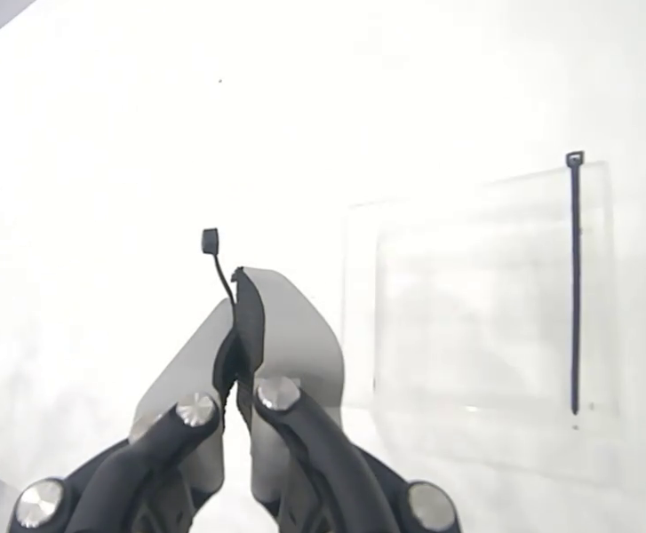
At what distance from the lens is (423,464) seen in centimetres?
18.7

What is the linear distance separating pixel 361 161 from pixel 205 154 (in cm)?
13.1

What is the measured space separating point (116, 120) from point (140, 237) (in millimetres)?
126

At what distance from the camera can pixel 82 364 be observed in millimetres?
326

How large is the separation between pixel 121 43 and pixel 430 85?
1.028 feet

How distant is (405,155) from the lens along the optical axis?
0.234 m

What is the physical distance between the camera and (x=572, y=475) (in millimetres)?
161

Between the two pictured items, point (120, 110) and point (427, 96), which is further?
point (120, 110)

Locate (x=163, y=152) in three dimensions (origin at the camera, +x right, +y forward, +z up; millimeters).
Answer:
(-137, 327, 96)

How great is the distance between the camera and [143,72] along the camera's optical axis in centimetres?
35.5

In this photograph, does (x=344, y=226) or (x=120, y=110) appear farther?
(x=120, y=110)

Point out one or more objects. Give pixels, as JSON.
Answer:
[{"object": "spare black zip tie", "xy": [575, 284]}, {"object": "clear flat tray", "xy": [473, 318]}]

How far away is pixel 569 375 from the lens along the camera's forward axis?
17.2cm

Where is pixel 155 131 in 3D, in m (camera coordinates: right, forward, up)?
(-0.147, 0.336, 0.117)

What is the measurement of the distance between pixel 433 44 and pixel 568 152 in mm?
97

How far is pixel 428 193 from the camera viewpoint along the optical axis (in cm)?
22.2

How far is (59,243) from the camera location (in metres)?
0.367

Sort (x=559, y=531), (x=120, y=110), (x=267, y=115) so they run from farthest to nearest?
(x=120, y=110)
(x=267, y=115)
(x=559, y=531)
